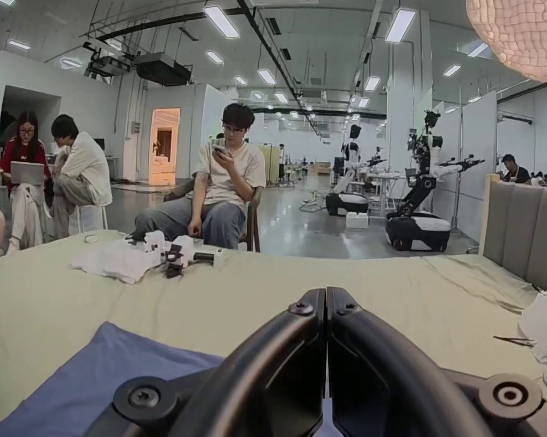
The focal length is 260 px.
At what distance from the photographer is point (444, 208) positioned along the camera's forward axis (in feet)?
10.99

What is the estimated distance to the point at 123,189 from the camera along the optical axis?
6.26 m

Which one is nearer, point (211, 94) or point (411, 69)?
point (411, 69)

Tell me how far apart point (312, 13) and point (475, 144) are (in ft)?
18.19

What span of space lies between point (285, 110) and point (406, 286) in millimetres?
7746

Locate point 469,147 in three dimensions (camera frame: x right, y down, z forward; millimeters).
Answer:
(2406, -832, 2484)

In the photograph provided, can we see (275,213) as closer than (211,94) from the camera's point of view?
Yes

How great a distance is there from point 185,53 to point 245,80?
2189 millimetres

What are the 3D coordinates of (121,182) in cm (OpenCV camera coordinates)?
(-457.1, -89.1, 697.5)

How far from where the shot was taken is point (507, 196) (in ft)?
2.40

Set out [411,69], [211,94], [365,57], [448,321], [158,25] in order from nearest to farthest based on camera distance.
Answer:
[448,321] < [158,25] < [411,69] < [365,57] < [211,94]

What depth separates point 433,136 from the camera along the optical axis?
211.4 cm

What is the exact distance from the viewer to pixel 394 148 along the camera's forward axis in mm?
5391

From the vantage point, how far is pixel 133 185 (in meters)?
6.82

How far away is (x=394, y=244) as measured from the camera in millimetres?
2528

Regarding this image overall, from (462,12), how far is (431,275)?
6865mm

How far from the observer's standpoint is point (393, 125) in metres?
5.33

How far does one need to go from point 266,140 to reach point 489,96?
6.71 meters

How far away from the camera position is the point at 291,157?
7836mm

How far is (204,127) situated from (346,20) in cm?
492.4

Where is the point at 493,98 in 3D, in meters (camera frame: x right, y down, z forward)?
(2.237, -1.195, 1.779)

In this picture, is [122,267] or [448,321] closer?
[448,321]

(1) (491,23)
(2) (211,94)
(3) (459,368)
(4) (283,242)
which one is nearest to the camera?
(3) (459,368)
